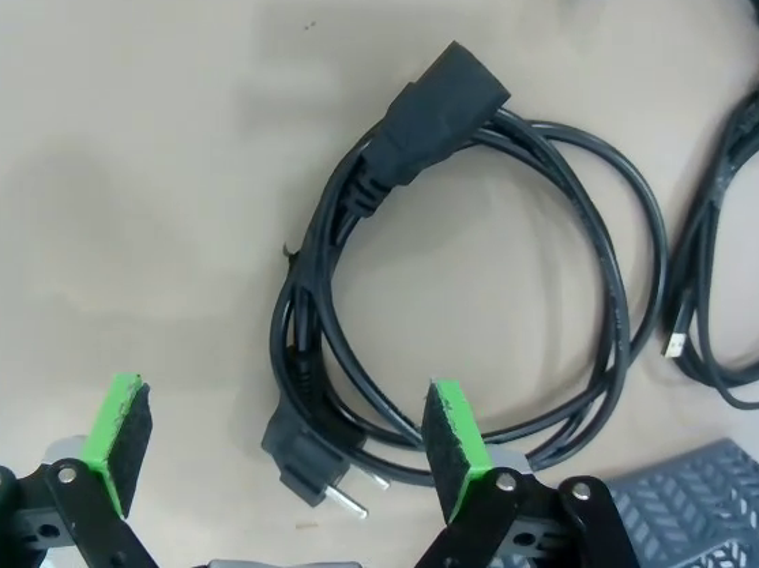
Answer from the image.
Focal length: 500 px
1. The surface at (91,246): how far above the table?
0.0 cm
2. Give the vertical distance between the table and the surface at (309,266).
1.9 cm
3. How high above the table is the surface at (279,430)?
2.2 cm
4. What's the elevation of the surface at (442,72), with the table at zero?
3.5 cm
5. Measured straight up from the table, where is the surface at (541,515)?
11.4 cm
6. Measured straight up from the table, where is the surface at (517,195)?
0.0 cm
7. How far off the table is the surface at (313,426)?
3.1 cm
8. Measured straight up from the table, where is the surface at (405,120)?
3.2 cm
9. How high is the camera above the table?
17.6 cm
